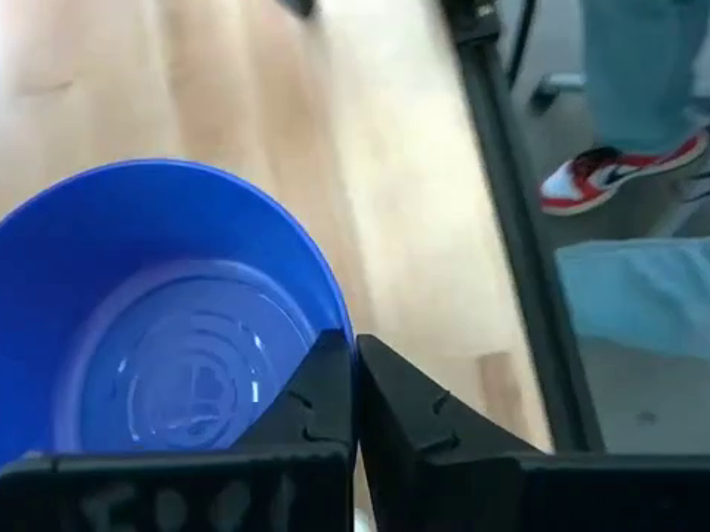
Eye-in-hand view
1. how far is the spot at pixel (315, 457) from the bowl @ (124, 333) in real life
Use millimetres. Leave out the unit.
131
2. How far into the scene is the spot at pixel (154, 219), counting from the camera (millimetres)? Leave out the unit.
134
3. How far into the scene is the bowl @ (124, 333), counting from the camera (millimetres)? Leave out the unit.
146
4. How far away from the viewer does the spot at pixel (408, 216) sit (millimetres)? Leave out the unit.
235
5. Could you check which is nearer to the camera, the spot at pixel (380, 495) or the spot at pixel (105, 355)?
spot at pixel (380, 495)
6. what's the real distance the spot at pixel (408, 216) to the spot at pixel (154, 219)
Use millimetres. Leave out the unit.
131
